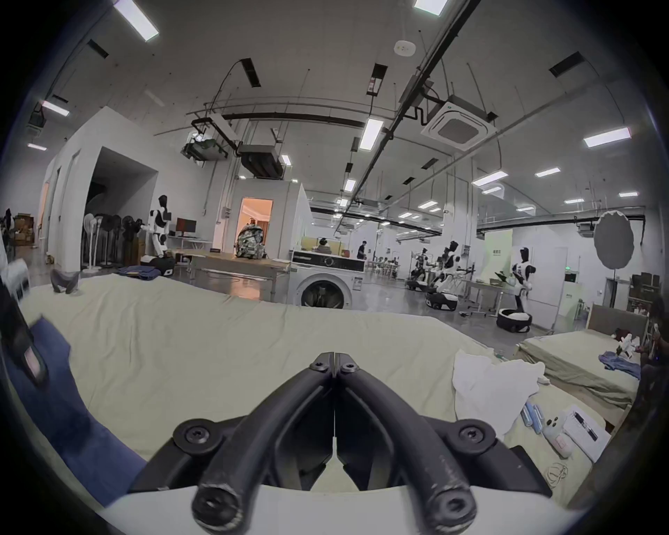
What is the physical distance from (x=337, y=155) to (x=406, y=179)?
3283 mm

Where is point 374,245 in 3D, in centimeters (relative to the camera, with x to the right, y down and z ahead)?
(160.6, -88.7, 773.9)

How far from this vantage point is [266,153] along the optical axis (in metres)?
4.62

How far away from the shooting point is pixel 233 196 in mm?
6049

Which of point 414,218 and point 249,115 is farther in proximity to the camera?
point 414,218

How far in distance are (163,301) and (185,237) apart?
5.21m

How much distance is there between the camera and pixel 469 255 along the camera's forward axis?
5.79 metres

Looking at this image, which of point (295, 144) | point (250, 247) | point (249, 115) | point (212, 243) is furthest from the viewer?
point (295, 144)

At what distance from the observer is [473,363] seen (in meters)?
0.48

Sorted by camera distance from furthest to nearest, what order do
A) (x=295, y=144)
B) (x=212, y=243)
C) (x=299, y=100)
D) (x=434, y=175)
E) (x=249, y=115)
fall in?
1. (x=295, y=144)
2. (x=434, y=175)
3. (x=212, y=243)
4. (x=299, y=100)
5. (x=249, y=115)

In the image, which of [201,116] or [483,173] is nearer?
[201,116]

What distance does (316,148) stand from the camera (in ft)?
23.63

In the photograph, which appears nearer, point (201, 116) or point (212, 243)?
point (201, 116)

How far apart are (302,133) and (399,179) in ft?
15.25

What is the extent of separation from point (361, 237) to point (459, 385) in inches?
299.14

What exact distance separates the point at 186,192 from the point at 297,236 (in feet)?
13.57

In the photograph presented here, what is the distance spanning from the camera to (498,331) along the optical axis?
8.449 feet

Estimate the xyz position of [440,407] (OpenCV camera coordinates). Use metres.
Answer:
(0.233, 0.306, 0.322)

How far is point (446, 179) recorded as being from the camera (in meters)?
6.33

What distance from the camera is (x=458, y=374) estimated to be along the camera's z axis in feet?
1.44

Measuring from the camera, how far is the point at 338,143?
676.4 centimetres

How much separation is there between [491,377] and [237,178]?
7.61 metres

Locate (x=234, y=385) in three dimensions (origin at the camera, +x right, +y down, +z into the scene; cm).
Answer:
(-21.0, 24.7, 33.5)
